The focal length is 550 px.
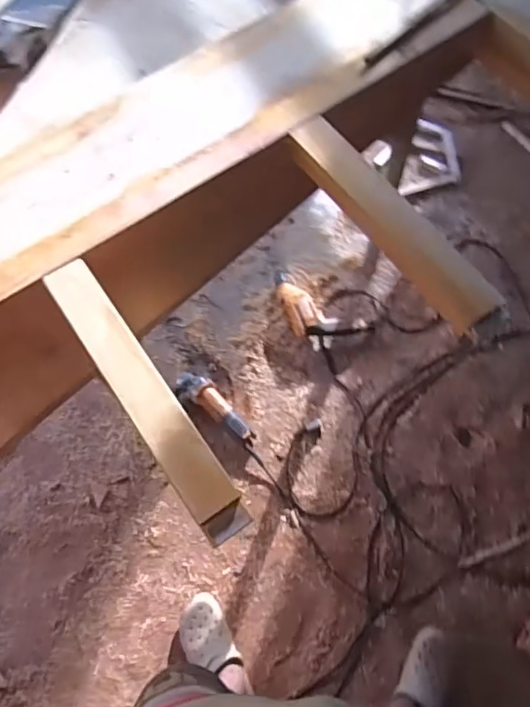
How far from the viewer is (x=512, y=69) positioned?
0.75 metres

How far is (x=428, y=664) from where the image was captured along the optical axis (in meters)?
1.20

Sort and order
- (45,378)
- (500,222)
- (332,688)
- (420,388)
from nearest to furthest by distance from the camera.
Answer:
1. (45,378)
2. (332,688)
3. (420,388)
4. (500,222)

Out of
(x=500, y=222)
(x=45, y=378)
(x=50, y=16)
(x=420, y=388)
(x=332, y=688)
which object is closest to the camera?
(x=45, y=378)

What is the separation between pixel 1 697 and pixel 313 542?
792mm

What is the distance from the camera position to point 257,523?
1.38 m

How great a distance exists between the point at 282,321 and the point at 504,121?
100.8cm

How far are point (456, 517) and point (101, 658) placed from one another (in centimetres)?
91.8

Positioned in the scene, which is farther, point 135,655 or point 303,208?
point 303,208

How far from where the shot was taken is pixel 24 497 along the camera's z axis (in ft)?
4.67

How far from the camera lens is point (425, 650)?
121.7 centimetres

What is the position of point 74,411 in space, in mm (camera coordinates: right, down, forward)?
(-527, 161, 1507)

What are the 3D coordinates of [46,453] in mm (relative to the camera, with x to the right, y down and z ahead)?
(-588, 269, 1467)

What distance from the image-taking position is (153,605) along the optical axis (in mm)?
1318

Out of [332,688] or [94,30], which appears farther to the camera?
[332,688]

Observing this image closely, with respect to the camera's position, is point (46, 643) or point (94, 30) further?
point (46, 643)

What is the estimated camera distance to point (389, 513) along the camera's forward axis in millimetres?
1381

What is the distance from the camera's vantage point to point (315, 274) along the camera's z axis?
1616 millimetres

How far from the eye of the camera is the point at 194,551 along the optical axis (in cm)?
136.6

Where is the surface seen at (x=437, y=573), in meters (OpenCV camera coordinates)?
(0.420, 0.536, 1.330)

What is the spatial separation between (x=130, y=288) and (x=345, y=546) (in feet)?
3.18

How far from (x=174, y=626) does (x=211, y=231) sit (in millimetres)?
1021

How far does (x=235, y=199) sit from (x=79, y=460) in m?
1.02
